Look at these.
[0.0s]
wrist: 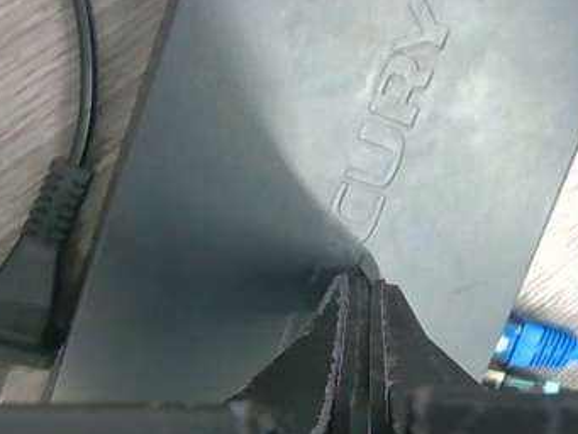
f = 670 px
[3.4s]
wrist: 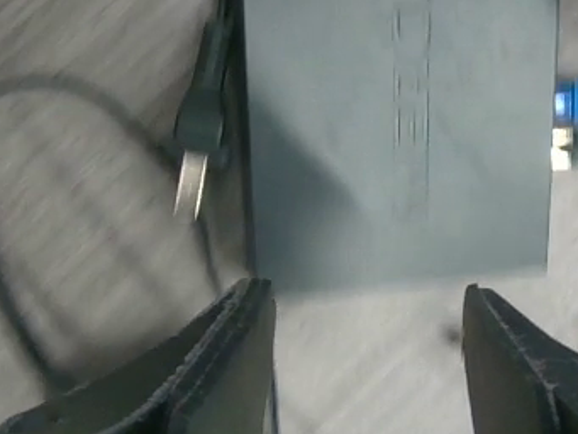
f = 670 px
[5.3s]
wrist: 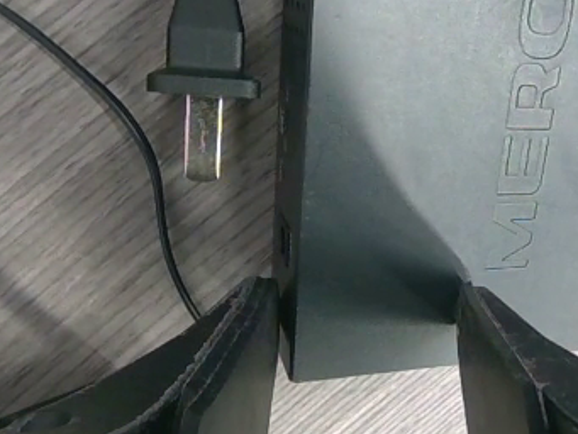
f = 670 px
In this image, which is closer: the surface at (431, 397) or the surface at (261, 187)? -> The surface at (261, 187)
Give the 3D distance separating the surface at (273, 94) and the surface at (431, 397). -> Approximately 9.9 cm
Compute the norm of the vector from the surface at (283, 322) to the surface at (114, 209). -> Approximately 4.5 cm
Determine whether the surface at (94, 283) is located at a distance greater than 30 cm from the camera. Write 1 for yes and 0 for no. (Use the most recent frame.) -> 0
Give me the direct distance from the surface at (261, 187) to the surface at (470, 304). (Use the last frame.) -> Approximately 5.7 cm
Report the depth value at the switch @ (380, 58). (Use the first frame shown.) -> Approximately 13.6 cm
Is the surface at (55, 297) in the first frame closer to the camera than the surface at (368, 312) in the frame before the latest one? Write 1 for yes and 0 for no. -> 1
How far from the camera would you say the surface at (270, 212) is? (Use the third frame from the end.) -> Approximately 14.1 cm
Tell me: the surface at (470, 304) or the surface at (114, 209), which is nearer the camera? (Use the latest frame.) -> The surface at (470, 304)
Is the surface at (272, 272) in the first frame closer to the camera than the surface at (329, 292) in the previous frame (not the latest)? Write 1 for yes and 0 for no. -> 1
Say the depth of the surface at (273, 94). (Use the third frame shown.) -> Approximately 15.0 cm
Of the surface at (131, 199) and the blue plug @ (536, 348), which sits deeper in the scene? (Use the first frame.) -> The blue plug @ (536, 348)
